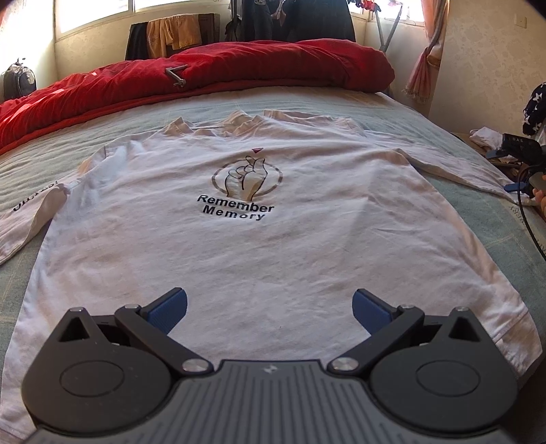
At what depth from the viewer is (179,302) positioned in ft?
0.397

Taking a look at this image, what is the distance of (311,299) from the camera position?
17.0 cm

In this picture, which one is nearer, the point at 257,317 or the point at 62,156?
the point at 257,317

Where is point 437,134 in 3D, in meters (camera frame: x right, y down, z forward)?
(0.427, -0.244, 0.511)

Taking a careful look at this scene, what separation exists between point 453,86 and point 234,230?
192.1 cm

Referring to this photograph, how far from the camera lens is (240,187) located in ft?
0.865

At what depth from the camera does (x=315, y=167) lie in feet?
0.971

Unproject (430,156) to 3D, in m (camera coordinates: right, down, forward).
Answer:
(0.293, -0.135, 0.385)

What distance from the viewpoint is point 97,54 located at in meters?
1.476

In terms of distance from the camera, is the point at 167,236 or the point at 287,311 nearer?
the point at 287,311

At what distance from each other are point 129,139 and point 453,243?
0.497 metres

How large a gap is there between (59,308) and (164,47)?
1785 millimetres

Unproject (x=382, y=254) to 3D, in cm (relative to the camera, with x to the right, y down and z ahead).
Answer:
(9.5, 2.1, 20.1)

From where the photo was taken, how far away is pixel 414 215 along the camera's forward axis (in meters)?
0.242

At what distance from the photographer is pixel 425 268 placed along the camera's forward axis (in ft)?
0.626

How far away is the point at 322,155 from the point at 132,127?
1.323ft

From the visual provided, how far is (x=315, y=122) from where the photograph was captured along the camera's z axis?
1.381 ft

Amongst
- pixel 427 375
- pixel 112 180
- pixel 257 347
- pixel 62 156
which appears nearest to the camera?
pixel 427 375

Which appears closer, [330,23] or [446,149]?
[446,149]

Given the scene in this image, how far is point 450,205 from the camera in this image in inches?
9.93

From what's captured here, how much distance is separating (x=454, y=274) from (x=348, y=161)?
0.193 meters

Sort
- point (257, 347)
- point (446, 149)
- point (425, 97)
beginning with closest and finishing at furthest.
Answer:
point (257, 347)
point (446, 149)
point (425, 97)

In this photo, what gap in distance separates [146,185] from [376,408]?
294mm
